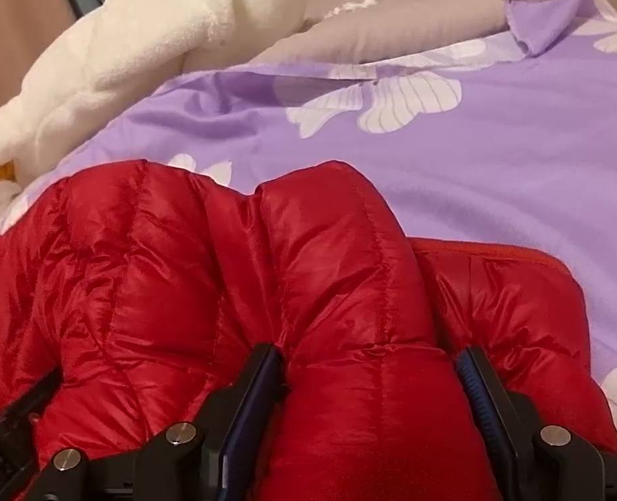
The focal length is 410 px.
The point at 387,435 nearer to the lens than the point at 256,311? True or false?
true
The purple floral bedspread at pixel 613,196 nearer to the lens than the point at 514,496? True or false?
false
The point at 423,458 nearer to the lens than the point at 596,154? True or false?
true
